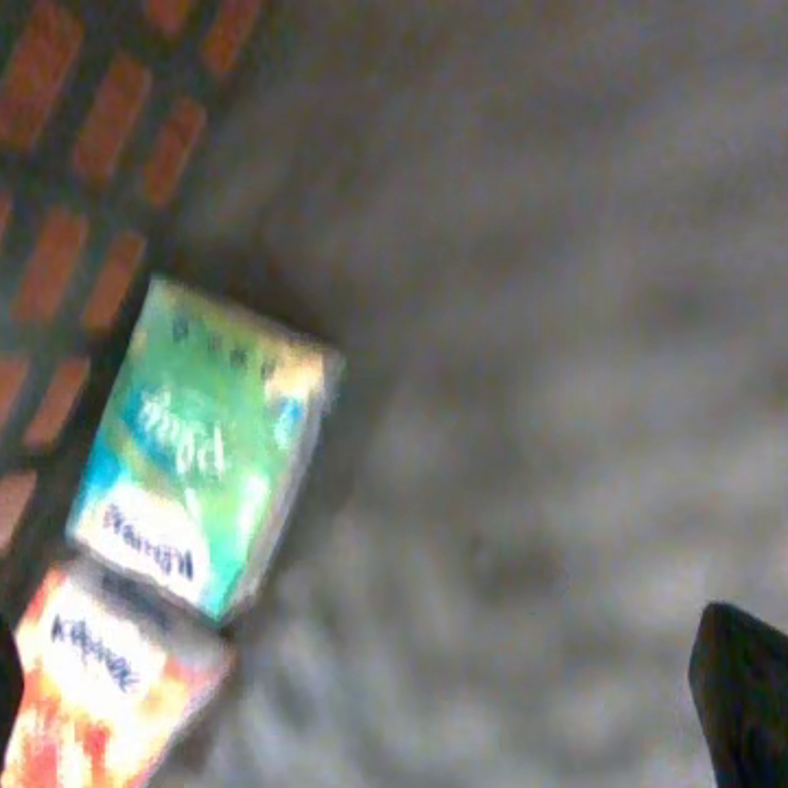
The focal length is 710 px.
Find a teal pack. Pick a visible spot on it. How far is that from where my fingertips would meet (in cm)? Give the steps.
Where the fingertips would meet: pixel (355, 646), depth ≈ 9.5 cm
Teal pack: pixel (224, 381), depth ≈ 17.3 cm
Forward = object depth - fingertip depth = 17.3 - 9.5 = 7.8 cm
Right of the fingertips ≈ -3.2 cm
Down from the fingertips ≈ -3.7 cm
Straight-line distance = √(forward² + right² + down²) = √(7.8² + (-3.2)² + (-3.7)²) = 9.2 cm
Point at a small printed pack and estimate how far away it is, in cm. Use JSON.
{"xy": [128, 668], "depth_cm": 18.7}
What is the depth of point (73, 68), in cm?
14.0
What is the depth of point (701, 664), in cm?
9.3
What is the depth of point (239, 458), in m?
0.173
